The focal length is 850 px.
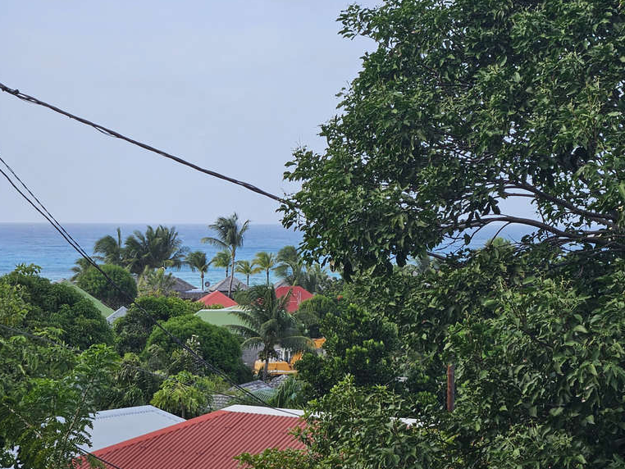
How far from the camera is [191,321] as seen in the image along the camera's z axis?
4689 cm

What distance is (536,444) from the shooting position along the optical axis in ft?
22.8

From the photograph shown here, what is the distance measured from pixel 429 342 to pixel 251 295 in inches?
1423

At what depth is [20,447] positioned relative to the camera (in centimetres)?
1099

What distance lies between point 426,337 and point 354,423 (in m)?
2.17

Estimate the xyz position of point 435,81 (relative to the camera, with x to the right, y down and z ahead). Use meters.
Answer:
(1.57, -1.95, 10.83)

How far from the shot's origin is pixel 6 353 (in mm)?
12246

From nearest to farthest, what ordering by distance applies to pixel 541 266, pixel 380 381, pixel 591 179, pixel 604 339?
pixel 604 339 < pixel 591 179 < pixel 541 266 < pixel 380 381

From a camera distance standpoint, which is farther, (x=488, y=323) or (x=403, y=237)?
(x=403, y=237)

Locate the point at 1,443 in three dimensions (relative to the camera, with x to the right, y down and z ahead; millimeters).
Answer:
(-4337, 2920, 11801)

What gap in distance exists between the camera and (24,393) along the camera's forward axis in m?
11.3

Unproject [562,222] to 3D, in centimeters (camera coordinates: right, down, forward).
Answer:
(308, -15, 1045)

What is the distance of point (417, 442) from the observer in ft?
25.8

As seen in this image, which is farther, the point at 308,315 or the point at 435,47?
the point at 308,315

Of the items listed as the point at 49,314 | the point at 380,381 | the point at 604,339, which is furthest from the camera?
the point at 49,314

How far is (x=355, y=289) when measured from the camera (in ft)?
36.7

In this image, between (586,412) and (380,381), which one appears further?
(380,381)

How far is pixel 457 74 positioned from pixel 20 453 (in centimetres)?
741

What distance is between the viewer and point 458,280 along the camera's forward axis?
975 cm

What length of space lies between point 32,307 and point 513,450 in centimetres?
1013

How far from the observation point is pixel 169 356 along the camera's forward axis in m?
44.3

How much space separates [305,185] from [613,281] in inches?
163

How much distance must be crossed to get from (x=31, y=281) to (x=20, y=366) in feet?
87.4
